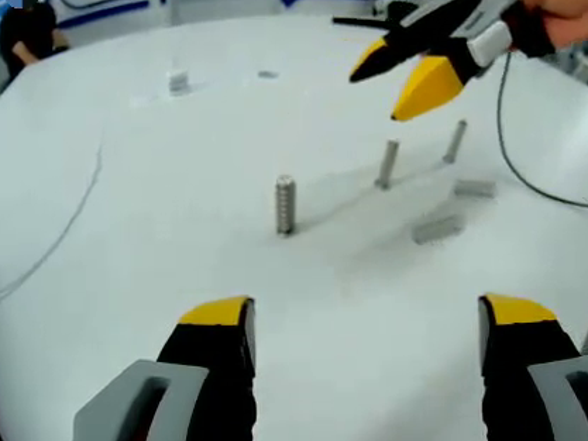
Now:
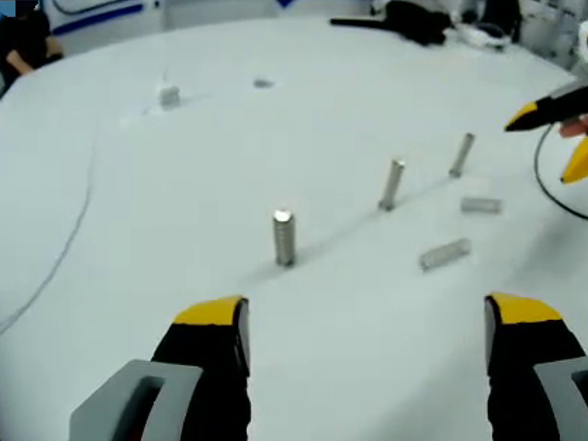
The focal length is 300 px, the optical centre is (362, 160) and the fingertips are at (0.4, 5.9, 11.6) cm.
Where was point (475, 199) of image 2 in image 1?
[468, 181]
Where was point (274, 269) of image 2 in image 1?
[274, 237]
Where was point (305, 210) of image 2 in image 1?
[305, 185]
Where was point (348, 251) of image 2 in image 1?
[346, 223]
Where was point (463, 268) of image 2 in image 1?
[455, 244]
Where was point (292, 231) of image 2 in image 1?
[293, 200]
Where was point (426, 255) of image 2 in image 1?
[420, 230]
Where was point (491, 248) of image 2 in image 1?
[483, 228]
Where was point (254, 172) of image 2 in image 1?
[257, 151]
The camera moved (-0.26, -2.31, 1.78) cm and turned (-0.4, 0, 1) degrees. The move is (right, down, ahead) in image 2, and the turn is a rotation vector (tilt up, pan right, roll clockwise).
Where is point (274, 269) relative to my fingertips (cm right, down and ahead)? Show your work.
Match in image 1: (274, 237)
Lens distortion: too large to triangulate
Estimated depth ~ 22.2 cm
Right of the camera ~ -7.1 cm
Down from the camera ~ 8.8 cm
From the fingertips = (right, down, depth) - fingertips = (-7.1, 8.8, 22.2) - (0.4, 5.9, 11.6) = (-7.5, 2.9, 10.6) cm
Between the fingers? no
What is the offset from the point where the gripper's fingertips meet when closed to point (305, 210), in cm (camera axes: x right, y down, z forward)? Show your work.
Match in image 1: (305, 185)
Lens distortion: small
Corrected for the turn = (305, 185) rotated by (0.4, 0, -1) degrees = (305, 184)
Disparity in y = 184 - 210 = -26 px
Pixels from centre = 184 - 160 = 24 px
Depth = (focal length * move down - pixels from centre * move ahead) / disparity = (300 * (-2.31) - 24 * 1.78) / (-26) = (-693 - 42.72) / (-26) = -735.72 / (-26) = 28.3 cm
Right of the camera ~ -5.5 cm
Down from the camera ~ 4.9 cm
From the fingertips = (right, down, depth) - fingertips = (-5.5, 4.9, 28.3) - (0.4, 5.9, 11.6) = (-5.9, -1.0, 16.7) cm
Between the fingers? no
